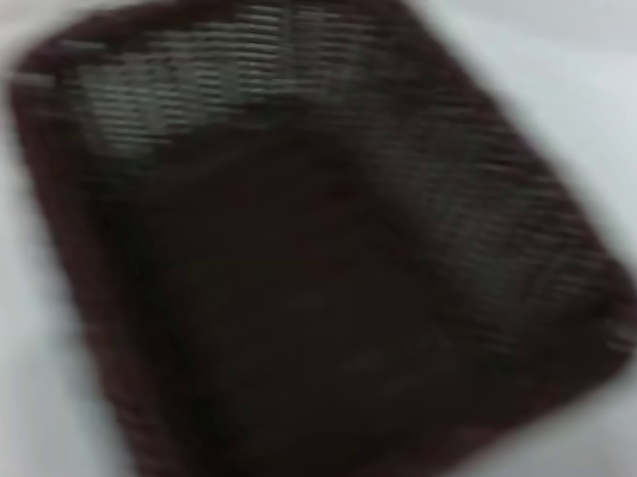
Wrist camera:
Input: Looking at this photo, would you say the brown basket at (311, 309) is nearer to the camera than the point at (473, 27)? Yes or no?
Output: Yes.
